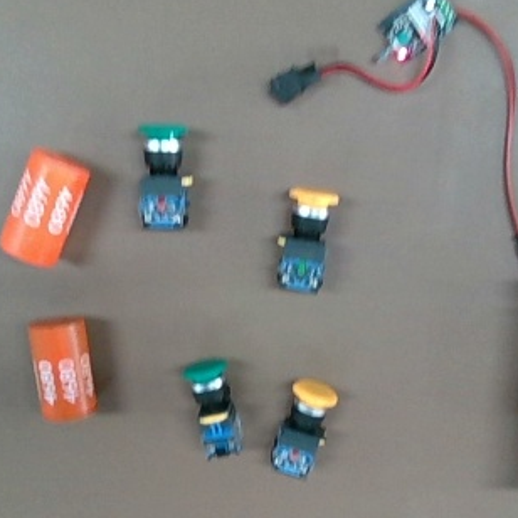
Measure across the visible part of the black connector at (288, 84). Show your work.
Real size ≈ 3.8 cm
Endpoints: (273, 95), (315, 67)
Size in the image = sqrt((315 - 273)^2 + (95 - 67)^2) = 50 px
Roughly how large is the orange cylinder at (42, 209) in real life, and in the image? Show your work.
Real size ≈ 8.6 cm
Endpoints: (23, 262), (63, 156)
Size in the image = sqrt((63 - 23)^2 + (262 - 156)^2) = 113 px
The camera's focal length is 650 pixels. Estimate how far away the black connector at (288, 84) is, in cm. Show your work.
Distance = focal length * real size / size in the image = 650 * 3.8 / 50 = 49.4 cm
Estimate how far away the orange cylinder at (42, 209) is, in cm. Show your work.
Distance = focal length * real size / size in the image = 650 * 8.6 / 113 = 49.5 cm
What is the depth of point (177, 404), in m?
0.573
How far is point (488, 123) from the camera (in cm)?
50.9
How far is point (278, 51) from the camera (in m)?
0.500
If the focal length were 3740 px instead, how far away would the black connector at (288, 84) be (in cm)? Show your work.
Distance = focal length * real size / size in the image = 3740 * 3.8 / 50 = 284.2 cm
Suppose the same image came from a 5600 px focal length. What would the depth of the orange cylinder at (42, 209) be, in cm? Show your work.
Distance = focal length * real size / size in the image = 5600 * 8.6 / 113 = 426.2 cm
